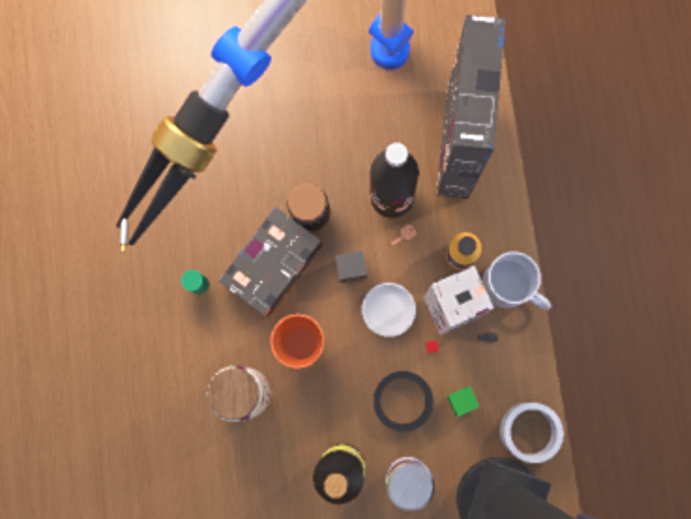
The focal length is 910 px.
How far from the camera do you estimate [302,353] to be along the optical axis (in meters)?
1.553

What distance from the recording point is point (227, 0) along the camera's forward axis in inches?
64.92

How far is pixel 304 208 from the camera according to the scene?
1494 mm

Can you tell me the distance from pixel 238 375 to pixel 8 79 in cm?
70.8

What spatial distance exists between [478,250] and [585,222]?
3.197 feet

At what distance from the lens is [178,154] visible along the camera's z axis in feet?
3.784

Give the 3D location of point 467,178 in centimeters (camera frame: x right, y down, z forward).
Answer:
(19.3, -12.8, 144.1)

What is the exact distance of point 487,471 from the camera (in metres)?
1.402

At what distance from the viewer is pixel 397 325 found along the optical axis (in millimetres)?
1554

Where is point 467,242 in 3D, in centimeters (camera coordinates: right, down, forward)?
(19.6, -2.7, 146.6)

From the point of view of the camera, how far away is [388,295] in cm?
156.2

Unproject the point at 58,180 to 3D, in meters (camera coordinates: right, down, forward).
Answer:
(-0.507, -0.139, 1.611)

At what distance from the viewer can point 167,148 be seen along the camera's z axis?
3.782ft

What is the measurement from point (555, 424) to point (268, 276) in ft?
1.730

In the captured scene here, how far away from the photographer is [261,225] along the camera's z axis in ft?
5.015
